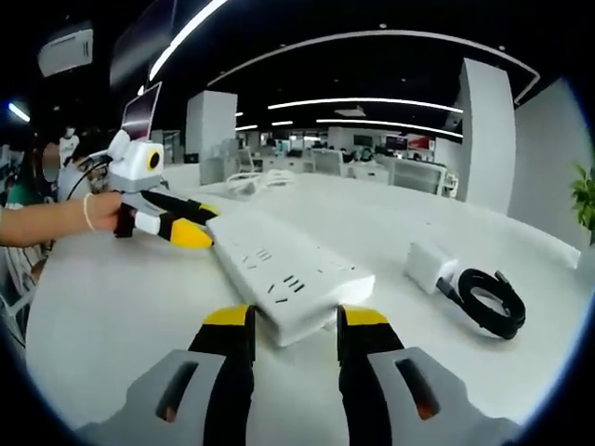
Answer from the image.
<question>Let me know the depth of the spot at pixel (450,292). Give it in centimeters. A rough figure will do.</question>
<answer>roughly 12 centimeters</answer>
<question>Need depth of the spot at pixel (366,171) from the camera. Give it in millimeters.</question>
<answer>roughly 2141 millimeters</answer>
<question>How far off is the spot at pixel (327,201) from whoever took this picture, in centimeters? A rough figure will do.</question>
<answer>roughly 48 centimeters</answer>
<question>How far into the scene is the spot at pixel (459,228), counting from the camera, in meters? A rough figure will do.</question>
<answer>roughly 0.33 meters</answer>
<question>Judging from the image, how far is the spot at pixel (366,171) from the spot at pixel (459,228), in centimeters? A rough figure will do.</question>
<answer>roughly 196 centimeters</answer>
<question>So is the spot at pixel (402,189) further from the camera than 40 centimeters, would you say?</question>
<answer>yep</answer>
